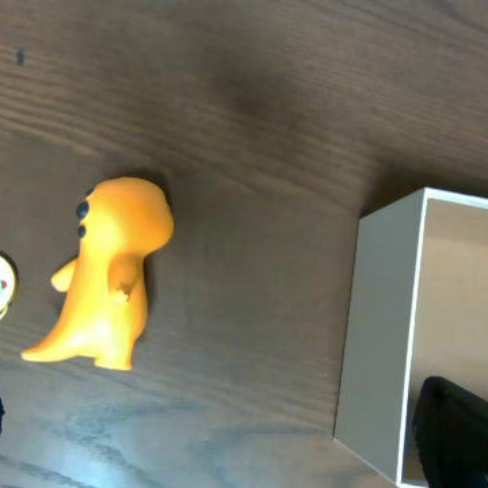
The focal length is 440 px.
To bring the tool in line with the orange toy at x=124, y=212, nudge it left.
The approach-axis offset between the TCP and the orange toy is 21.5 centimetres.
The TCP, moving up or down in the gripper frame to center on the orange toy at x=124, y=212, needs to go 4.3 centimetres down.
